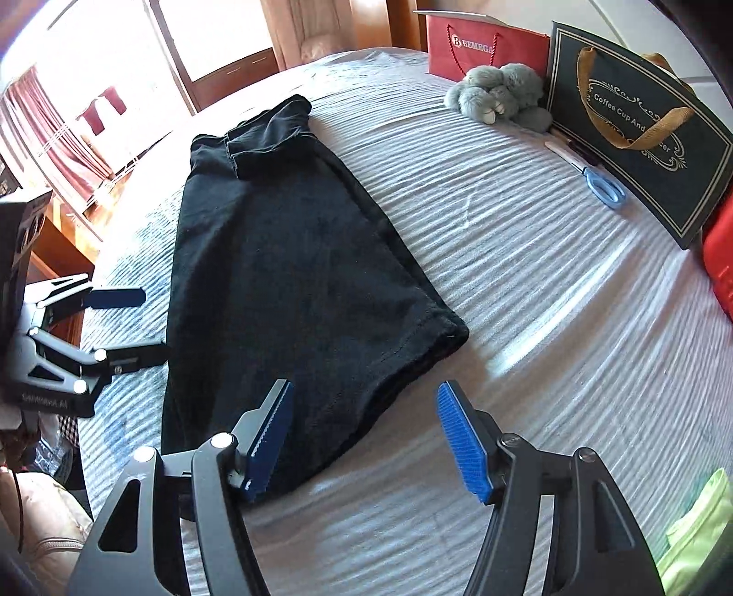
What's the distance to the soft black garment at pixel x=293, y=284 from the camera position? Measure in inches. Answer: Approx. 8.1 in
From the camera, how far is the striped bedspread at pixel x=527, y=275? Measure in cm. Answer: Approx. 18.4 cm
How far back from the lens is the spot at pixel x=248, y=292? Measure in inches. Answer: Approx. 8.2 in
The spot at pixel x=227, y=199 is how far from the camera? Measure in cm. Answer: Approx. 26.5 cm
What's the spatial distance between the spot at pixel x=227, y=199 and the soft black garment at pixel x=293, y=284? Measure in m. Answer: Approx. 0.152 m
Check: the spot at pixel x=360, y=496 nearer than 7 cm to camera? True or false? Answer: False
